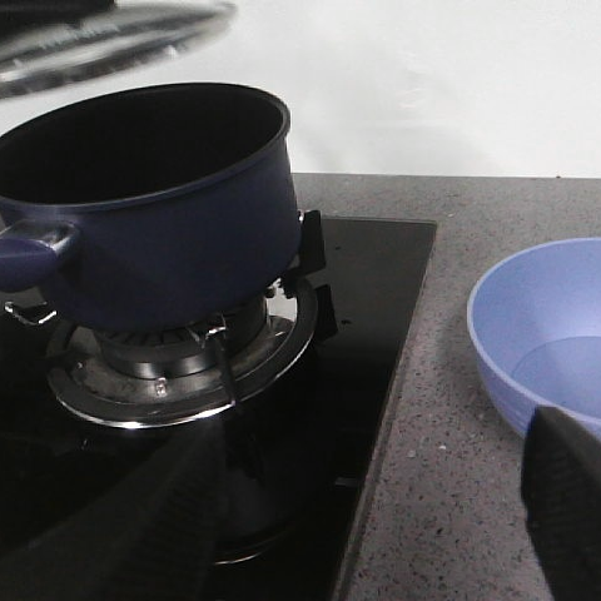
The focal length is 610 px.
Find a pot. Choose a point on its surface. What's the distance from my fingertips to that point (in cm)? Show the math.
Where the fingertips would meet: pixel (383, 453), depth ≈ 11.7 cm
Pot: pixel (145, 203), depth ≈ 28.4 cm
Forward = object depth - fingertip depth = 28.4 - 11.7 = 16.7 cm
Right of the fingertips ≈ -10.9 cm
Down from the fingertips ≈ -7.0 cm
Distance = √(forward² + right² + down²) = √(16.7² + (-10.9)² + (-7.0)²) = 21.1 cm
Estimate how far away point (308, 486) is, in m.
0.315
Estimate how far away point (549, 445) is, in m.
0.100
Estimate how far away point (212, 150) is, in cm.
42.9
